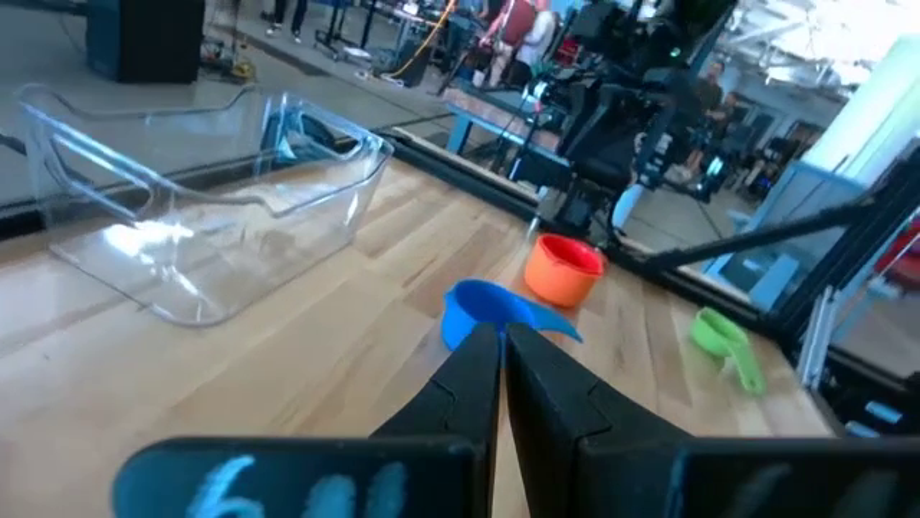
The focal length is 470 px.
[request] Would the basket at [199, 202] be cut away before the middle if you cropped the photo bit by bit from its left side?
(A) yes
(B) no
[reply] (A)
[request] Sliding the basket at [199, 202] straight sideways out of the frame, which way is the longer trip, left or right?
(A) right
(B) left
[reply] (A)
